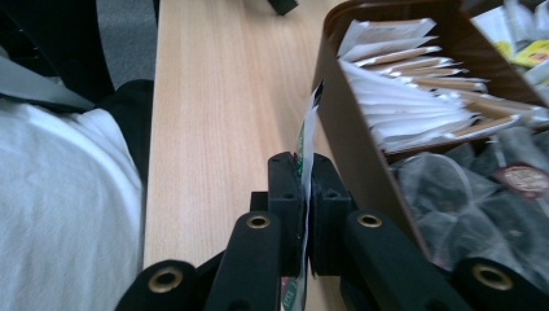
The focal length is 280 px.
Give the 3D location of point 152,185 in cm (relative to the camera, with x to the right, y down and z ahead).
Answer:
(-8.6, 2.2, 19.8)

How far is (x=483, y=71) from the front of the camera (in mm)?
211

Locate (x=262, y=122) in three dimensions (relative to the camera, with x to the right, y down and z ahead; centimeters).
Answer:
(-1.0, -2.7, 22.9)

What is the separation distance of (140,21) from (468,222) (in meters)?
1.44

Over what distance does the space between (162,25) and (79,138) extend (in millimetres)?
139

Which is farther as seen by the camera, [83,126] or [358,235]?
[83,126]

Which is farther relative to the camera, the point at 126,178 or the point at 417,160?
the point at 126,178

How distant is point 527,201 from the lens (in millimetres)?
136

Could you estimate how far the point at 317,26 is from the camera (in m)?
0.29

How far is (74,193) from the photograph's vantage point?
0.652 ft

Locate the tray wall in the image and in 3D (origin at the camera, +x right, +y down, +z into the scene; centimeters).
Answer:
[352, 139], at (4.9, -1.0, 17.4)

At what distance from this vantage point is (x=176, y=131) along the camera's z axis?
0.22 meters

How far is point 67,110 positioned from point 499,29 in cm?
39.7

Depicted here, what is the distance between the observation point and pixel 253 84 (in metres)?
0.25

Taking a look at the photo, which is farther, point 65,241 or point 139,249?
point 139,249

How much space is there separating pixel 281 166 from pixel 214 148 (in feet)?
0.41

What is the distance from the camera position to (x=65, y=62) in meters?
0.36

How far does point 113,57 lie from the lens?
1.11 meters
